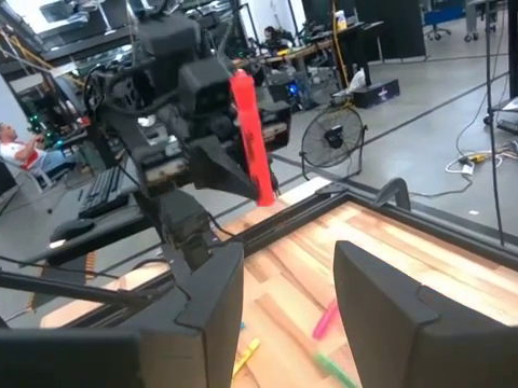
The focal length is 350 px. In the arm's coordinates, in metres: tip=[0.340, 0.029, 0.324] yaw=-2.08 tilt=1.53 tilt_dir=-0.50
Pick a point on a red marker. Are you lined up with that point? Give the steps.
Red marker: at (241, 81)
Going straight down, the gripper lands: below the picture
Error right in the picture ≈ -0.012 m
Error up in the picture ≈ 0.196 m
Picture right, in the arm's axes = (cos(yaw), sin(yaw)) = (cos(-2.08), sin(-2.08)) = (-0.487, -0.873)
Picture up, in the arm's axes = (-sin(yaw), cos(yaw)) = (0.873, -0.487)
Move = error right × picture right + error up × picture up = -0.012 × (-0.487, -0.873) + 0.196 × (0.873, -0.487) = (0.177, -0.085) m
Goal = tip + move = (0.340, 0.029) + (0.177, -0.085) = (0.517, -0.056) m
Length of the move = √(0.177² + (-0.085)²) = 0.196 m
Lined up (within 0.02 m)? 0.196 ≥ 0.02, so no
